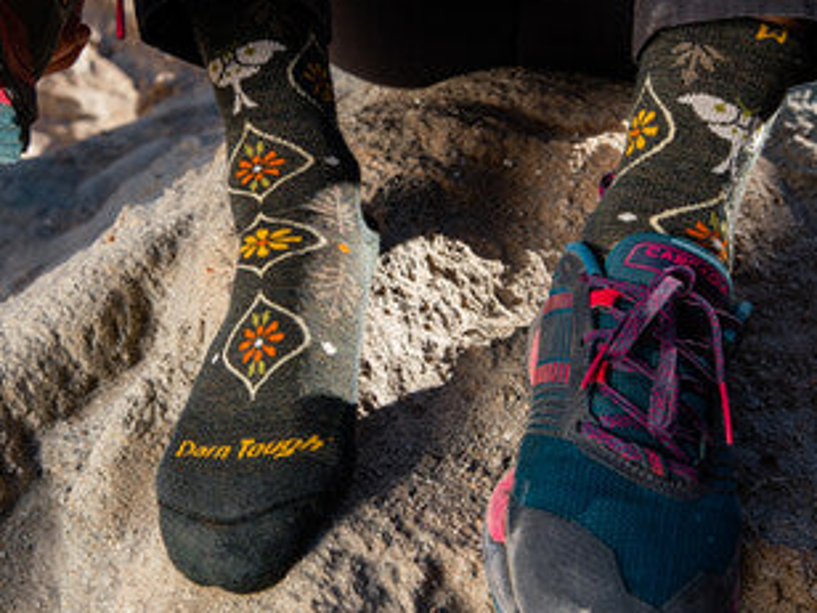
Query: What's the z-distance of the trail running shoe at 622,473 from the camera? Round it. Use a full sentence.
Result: From the viewpoint of this photo, the trail running shoe at 622,473 is 45 centimeters away.
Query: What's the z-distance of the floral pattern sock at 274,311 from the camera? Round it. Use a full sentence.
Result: From the viewpoint of this photo, the floral pattern sock at 274,311 is 56 centimeters away.
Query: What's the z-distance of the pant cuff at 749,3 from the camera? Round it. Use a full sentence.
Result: From the viewpoint of this photo, the pant cuff at 749,3 is 49 centimeters away.
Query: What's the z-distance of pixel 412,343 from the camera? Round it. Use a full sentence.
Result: From the viewpoint of this photo, pixel 412,343 is 61 centimeters away.
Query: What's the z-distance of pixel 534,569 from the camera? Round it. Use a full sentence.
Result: From the viewpoint of this photo, pixel 534,569 is 43 centimeters away.
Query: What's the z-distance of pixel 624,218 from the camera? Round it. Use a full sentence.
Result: From the viewpoint of this photo, pixel 624,218 is 53 centimeters away.
